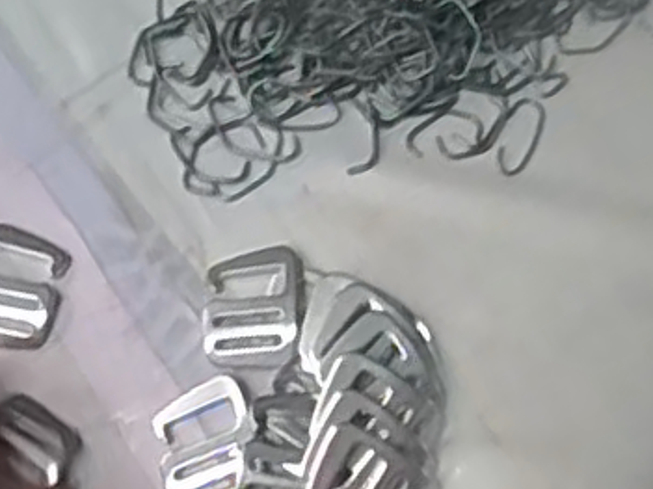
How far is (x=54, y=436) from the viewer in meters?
0.400

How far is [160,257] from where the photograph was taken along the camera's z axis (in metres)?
0.422

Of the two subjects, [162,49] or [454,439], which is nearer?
[454,439]

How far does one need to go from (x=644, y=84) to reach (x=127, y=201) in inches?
8.52

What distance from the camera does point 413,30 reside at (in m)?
0.433

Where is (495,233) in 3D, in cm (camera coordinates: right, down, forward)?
(6.6, -0.5, 42.1)

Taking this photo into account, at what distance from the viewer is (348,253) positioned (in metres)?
0.418

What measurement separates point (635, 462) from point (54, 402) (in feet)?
0.691

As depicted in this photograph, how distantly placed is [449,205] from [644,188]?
0.267 feet

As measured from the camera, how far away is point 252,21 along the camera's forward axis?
0.446 m

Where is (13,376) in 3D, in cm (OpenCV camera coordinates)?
(-11.4, 4.8, 40.7)

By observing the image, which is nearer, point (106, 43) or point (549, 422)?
point (549, 422)

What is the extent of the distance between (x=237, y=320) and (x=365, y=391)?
5.8 cm

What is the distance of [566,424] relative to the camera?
39.8cm

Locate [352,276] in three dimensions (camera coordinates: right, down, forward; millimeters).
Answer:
(10, 12, 415)

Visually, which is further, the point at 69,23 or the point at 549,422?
the point at 69,23

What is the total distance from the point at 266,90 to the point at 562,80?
0.398 feet

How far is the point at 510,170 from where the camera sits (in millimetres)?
429

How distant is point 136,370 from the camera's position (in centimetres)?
40.8

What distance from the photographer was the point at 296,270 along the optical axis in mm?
416

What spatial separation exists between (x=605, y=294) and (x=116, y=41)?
222 mm
